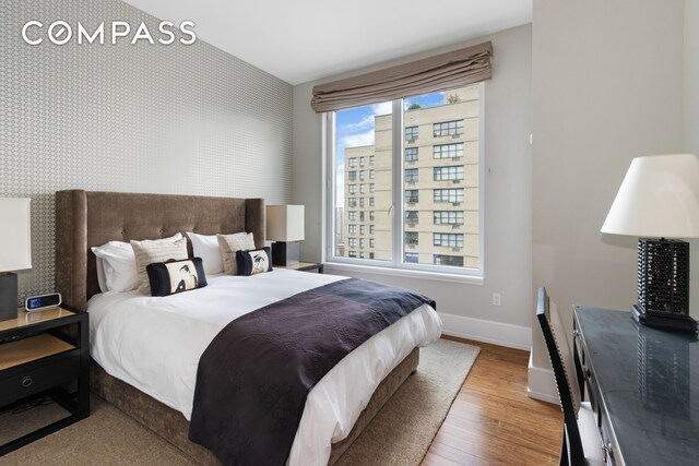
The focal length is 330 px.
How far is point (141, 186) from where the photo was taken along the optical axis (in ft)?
8.94

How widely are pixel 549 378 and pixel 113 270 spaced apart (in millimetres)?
2971

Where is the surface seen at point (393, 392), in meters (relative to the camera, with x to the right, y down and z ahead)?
(0.28, 1.02, 2.13)

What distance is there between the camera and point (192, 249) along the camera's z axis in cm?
288

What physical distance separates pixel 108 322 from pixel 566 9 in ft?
10.8

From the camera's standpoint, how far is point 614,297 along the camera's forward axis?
192 cm

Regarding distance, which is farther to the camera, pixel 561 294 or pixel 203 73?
pixel 203 73

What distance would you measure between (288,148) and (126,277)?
249cm

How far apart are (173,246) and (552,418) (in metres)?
2.75

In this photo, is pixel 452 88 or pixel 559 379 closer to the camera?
pixel 559 379

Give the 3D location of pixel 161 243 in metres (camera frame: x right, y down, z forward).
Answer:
(-1.39, 0.08, 2.46)

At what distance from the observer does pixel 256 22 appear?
2854 mm

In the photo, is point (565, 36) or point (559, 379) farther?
point (565, 36)

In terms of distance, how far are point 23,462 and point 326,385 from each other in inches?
60.4

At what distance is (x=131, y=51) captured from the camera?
2.62 metres

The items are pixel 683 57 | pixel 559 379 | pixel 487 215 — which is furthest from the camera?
pixel 487 215

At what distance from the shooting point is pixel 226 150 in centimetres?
341

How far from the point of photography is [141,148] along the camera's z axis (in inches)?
107

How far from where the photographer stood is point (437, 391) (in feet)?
7.38

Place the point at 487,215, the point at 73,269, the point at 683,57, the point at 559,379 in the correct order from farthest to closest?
1. the point at 487,215
2. the point at 73,269
3. the point at 683,57
4. the point at 559,379

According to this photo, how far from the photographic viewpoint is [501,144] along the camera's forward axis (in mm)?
2998

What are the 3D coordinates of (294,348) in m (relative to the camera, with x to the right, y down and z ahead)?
(-0.23, 0.48, 1.39)

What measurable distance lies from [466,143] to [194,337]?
2.85 meters
